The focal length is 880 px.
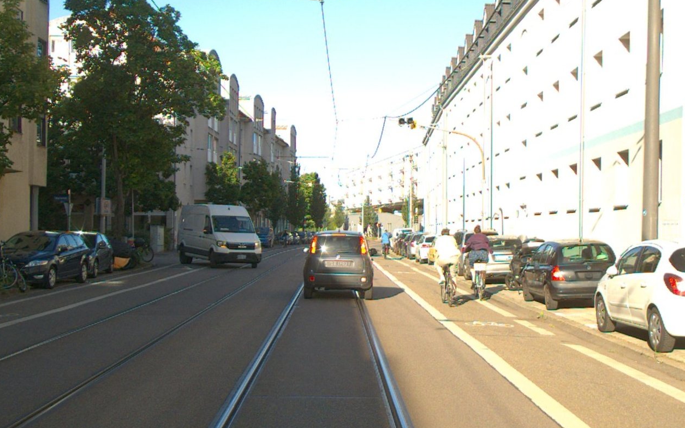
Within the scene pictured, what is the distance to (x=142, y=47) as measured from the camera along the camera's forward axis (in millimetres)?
33844

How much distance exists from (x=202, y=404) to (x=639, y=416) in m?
3.87

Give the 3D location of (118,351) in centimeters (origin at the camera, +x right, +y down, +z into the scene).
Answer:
(-283, 166, 1111)

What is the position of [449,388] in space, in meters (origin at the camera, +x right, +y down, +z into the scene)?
(1.07, 1.66, 8.74)

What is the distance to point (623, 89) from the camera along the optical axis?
25.3 m

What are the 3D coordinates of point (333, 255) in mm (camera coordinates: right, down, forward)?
(-207, 886, 19519)

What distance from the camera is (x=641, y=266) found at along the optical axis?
12814 mm

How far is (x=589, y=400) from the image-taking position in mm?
8439

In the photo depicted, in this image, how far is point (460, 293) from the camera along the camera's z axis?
2344cm

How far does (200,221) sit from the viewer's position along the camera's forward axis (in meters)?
38.5

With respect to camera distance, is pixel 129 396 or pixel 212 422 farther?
pixel 129 396

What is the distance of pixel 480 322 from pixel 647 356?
448cm

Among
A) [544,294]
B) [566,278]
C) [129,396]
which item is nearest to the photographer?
[129,396]

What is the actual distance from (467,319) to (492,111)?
3062cm

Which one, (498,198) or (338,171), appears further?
(338,171)

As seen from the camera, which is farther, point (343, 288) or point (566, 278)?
point (343, 288)

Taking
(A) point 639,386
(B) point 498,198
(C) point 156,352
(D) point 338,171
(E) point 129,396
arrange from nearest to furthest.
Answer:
(E) point 129,396
(A) point 639,386
(C) point 156,352
(B) point 498,198
(D) point 338,171

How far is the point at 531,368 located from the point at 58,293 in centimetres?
1520

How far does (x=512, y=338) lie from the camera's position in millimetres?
13754

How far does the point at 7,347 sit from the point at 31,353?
73cm

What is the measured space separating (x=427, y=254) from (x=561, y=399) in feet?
121

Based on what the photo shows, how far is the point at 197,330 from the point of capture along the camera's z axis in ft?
44.6

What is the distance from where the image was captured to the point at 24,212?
109 feet
